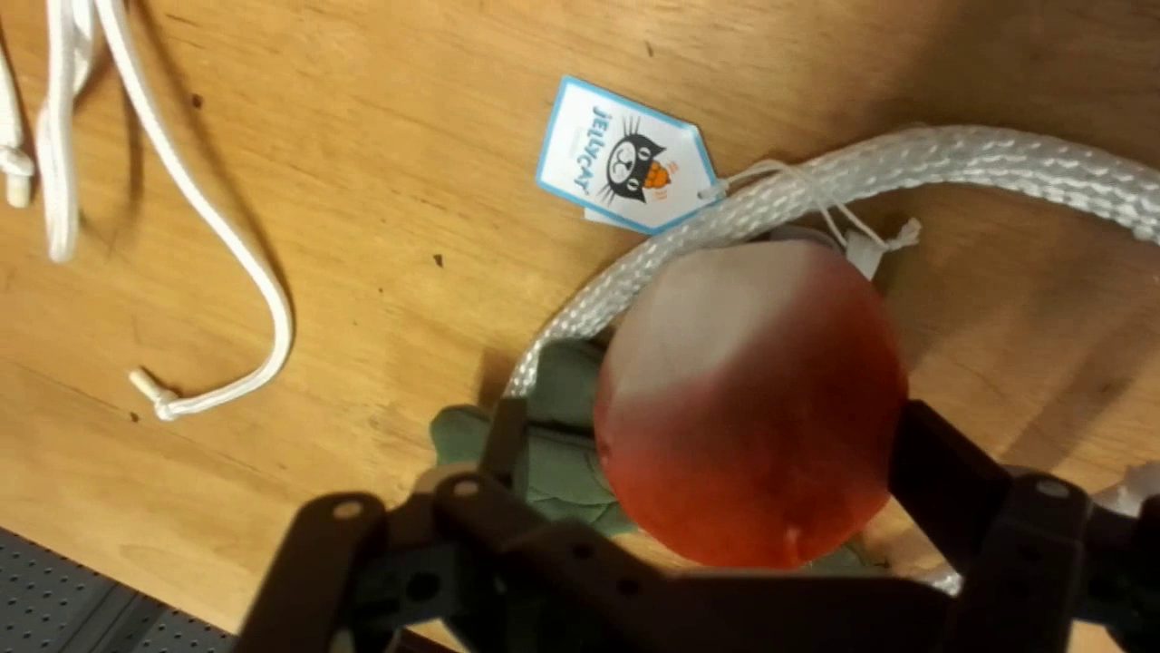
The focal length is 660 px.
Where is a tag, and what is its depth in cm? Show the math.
Location: (626, 164)
Edge pixels: (547, 134), (714, 200)
Size in the image = √((714 - 547)² + (200 - 134)²) = 180 px
Actual size ≈ 5.1 cm
Depth = focal length · actual size / size in the image = 660 · 5.1 / 180 = 18.7 cm
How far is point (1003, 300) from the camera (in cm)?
17.7
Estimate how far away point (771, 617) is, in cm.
8.8
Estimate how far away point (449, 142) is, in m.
0.200
